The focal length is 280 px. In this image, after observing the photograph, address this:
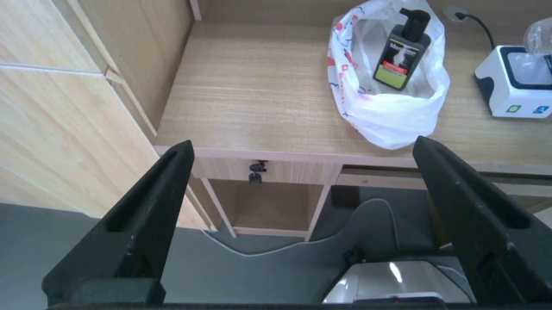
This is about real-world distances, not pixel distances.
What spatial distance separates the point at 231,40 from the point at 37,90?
344 mm

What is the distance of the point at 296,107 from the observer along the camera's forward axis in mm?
502

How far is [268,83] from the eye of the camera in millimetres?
528

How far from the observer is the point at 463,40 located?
23.90 inches

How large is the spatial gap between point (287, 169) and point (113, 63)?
316 millimetres

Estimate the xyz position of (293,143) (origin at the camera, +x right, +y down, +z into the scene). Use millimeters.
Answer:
(29, -30, 465)

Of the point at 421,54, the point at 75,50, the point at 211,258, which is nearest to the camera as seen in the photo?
the point at 75,50

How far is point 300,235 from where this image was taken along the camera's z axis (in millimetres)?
1057

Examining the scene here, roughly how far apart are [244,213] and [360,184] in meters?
0.538

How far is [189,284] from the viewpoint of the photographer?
1017mm

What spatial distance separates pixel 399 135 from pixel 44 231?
132.4 centimetres

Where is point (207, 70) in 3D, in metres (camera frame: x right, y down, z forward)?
(-0.131, -0.175, 0.542)

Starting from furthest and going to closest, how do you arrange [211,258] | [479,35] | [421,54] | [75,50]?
[211,258], [479,35], [421,54], [75,50]

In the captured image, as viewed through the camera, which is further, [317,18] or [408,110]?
[317,18]

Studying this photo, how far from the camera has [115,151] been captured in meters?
0.569

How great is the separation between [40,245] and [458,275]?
5.123 feet

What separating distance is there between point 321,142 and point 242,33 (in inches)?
12.20

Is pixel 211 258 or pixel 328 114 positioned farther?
pixel 211 258

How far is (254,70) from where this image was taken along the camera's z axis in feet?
1.788

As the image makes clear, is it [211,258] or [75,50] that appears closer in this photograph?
[75,50]

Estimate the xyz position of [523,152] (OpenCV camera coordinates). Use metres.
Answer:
(0.406, -0.016, 0.468)

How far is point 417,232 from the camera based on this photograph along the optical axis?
1.115 m

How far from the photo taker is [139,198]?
3.75 inches
